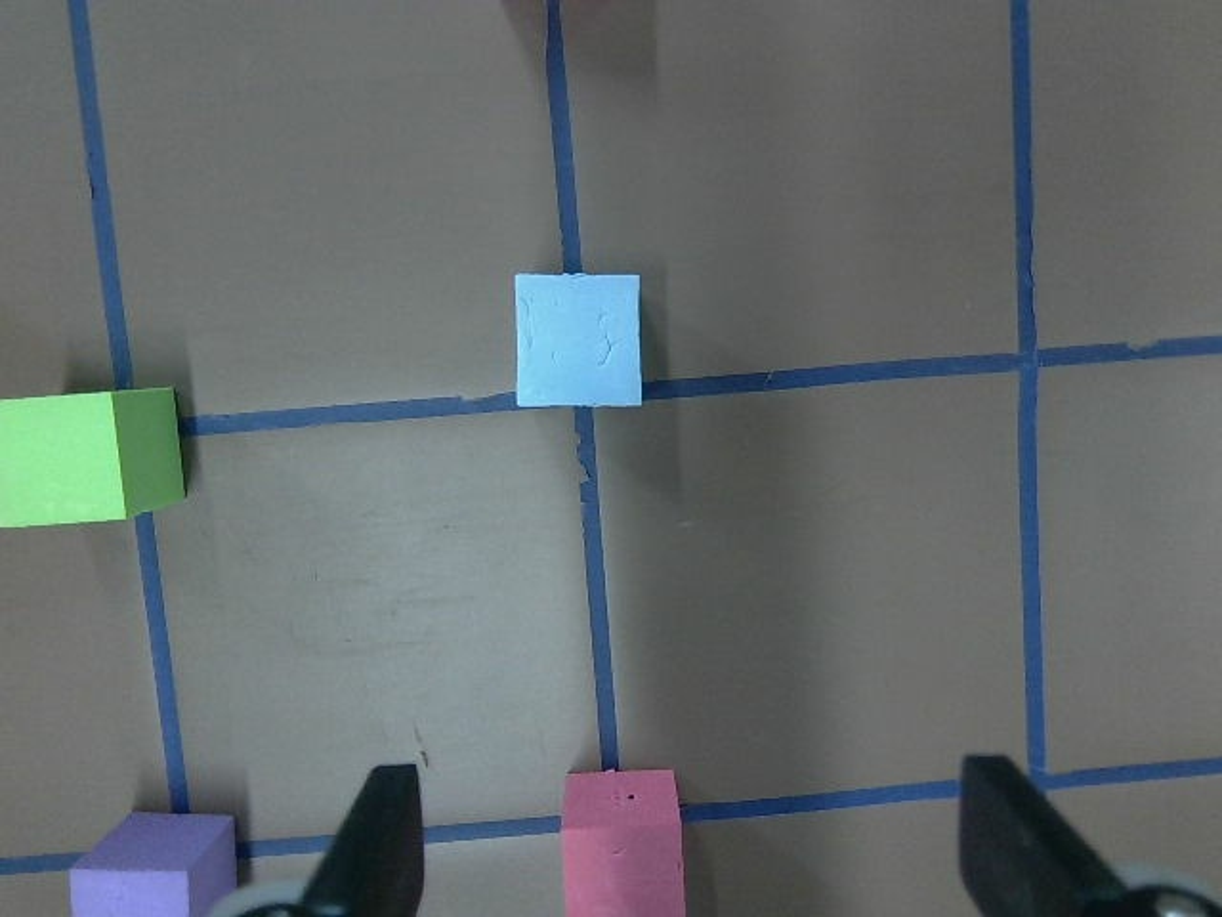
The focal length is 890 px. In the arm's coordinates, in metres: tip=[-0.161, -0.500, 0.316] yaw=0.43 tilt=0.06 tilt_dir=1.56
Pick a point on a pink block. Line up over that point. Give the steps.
Pink block: pixel (621, 830)
Where the gripper would land: (628, 533)
Error right in the picture ≈ -0.008 m
Error up in the picture ≈ -0.139 m
Picture right, in the arm's axes = (cos(yaw), sin(yaw)) = (cos(0.43), sin(0.43)) = (0.909, 0.417)
Picture up, in the arm's axes = (-sin(yaw), cos(yaw)) = (-0.417, 0.909)
Move = error right × picture right + error up × picture up = -0.008 × (0.909, 0.417) + (-0.139) × (-0.417, 0.909) = (0.051, -0.130) m
New position = tip + move = (-0.161, -0.500) + (0.051, -0.130) = (-0.110, -0.630) m
Distance to move = √(0.051² + (-0.130)²) = 0.140 m
Already lined up (within 0.02 m)? 0.140 ≥ 0.02, so no
